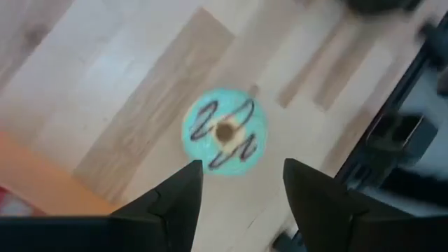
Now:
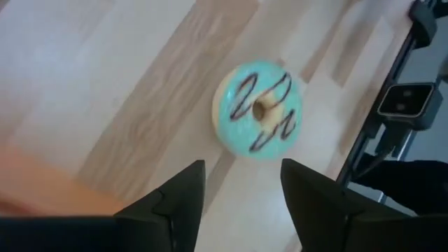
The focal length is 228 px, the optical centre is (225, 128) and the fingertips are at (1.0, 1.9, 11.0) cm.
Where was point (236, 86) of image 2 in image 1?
[198, 111]
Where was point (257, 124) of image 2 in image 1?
[219, 144]
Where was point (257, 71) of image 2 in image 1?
[217, 98]
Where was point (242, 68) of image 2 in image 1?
[207, 96]
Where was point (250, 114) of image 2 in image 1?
[213, 135]
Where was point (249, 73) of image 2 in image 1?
[210, 100]
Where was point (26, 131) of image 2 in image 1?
[44, 136]
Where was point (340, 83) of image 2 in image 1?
[324, 107]
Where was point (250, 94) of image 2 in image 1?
[210, 118]
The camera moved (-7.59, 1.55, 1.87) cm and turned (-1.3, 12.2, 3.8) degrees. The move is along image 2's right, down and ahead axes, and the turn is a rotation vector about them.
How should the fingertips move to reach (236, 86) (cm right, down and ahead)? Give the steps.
In image 1: (198, 111)
Lens distortion: small
Corrected for the turn = (198, 111) rotated by (1.3, -12.2, -3.8) degrees = (145, 108)
Shift in x = 145 - 236 = -91 px
Pixels from centre = 145 - 225 = -80 px
Depth = (focal length * move right - pixels from centre * move ahead) / shift = (228 * (-7.59) - (-80) * 1.87) / (-91) = (-1730.52 - (-149.6)) / (-91) = -1580.92 / (-91) = 17.4 cm
Right of the camera = (x - centre x) * depth / focal length = (236 - 225) * 17.4 / 228 = 0.8 cm
Down from the camera = (y - centre y) * depth / focal length = (86 - 128) * 17.4 / 228 = -3.2 cm
From the fingertips = (right, down, depth) - fingertips = (0.8, -3.2, 17.4) - (1.0, 1.9, 11.0) = (-0.2, -5.1, 6.4) cm
Between the fingers? no
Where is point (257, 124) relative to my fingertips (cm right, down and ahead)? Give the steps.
In image 1: (219, 144)
Lens distortion: small
Corrected for the turn = (219, 144) rotated by (1.3, -12.2, -3.8) degrees = (170, 141)
Shift in x = 170 - 257 = -87 px
Pixels from centre = 170 - 225 = -55 px
Depth = (focal length * move right - pixels from centre * move ahead) / shift = (228 * (-7.59) - (-55) * 1.87) / (-87) = (-1730.52 - (-102.85)) / (-87) = -1627.67 / (-87) = 18.7 cm
Right of the camera = (x - centre x) * depth / focal length = (257 - 225) * 18.7 / 228 = 2.6 cm
Down from the camera = (y - centre y) * depth / focal length = (124 - 128) * 18.7 / 228 = -0.3 cm
From the fingertips = (right, down, depth) - fingertips = (2.6, -0.3, 18.7) - (1.0, 1.9, 11.0) = (1.6, -2.2, 7.7) cm
Between the fingers? no
